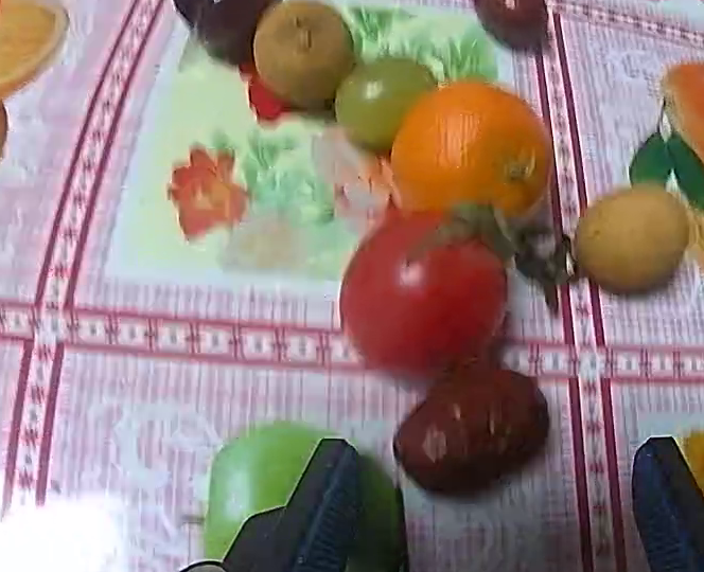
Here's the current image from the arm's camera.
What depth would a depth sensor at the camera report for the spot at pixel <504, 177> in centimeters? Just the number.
12.7

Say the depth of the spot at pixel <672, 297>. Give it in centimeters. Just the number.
15.1

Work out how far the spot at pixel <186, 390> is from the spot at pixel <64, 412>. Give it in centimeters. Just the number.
2.8

